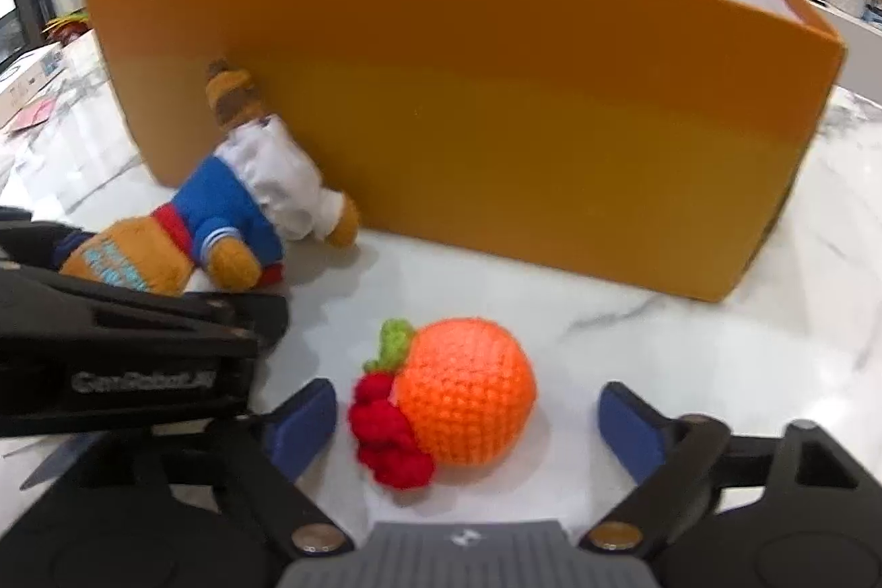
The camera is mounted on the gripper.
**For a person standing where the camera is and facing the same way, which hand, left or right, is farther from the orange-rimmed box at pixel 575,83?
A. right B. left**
B

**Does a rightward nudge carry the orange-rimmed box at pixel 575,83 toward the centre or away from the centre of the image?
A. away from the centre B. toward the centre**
A

